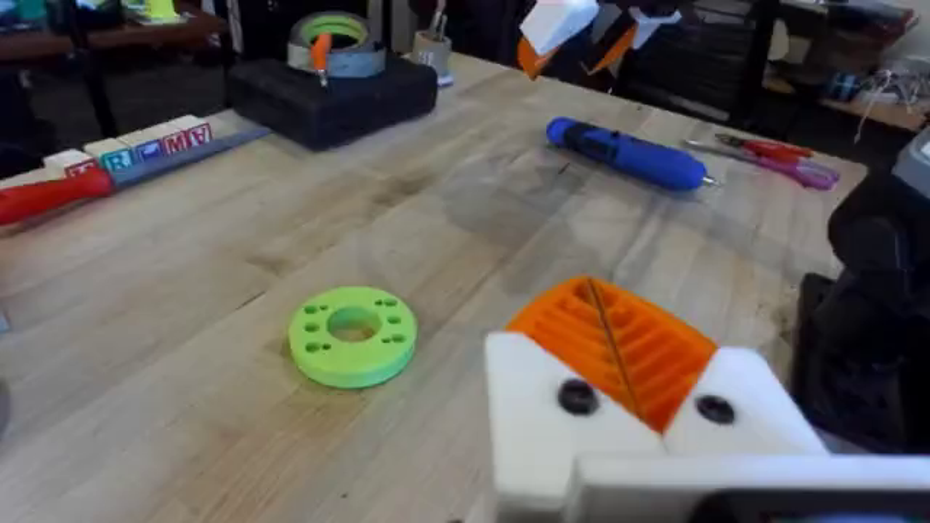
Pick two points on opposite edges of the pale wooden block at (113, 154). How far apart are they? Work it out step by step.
Physical size ≈ 4.1 cm
Opposite edges: (98, 141), (127, 166)
Size in the image = √((127 − 98)² + (166 − 141)²) = 38 px
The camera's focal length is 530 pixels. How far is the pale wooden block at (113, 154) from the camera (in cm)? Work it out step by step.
Depth = focal length × physical size ÷ size in the image = 530 × 4.1 ÷ 38 = 57.2 cm
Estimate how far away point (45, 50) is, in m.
1.18
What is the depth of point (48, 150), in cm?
135.9
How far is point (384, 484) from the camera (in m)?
0.31
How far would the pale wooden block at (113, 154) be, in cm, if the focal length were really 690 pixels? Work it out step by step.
Depth = focal length × physical size ÷ size in the image = 690 × 4.1 ÷ 38 = 74.4 cm
